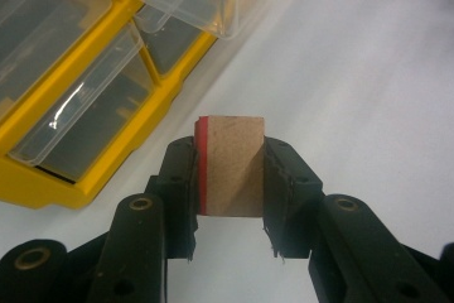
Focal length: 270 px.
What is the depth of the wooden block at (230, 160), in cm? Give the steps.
True size: about 3.2 cm
Edge pixels: (230, 116), (230, 216)
Apparent size = 216 - 116 = 100 px
Depth = focal length * true size / apparent size = 270 * 3.2 / 100 = 8.6 cm
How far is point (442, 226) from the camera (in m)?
0.21
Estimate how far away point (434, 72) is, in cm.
25.7
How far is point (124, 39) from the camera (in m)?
0.19
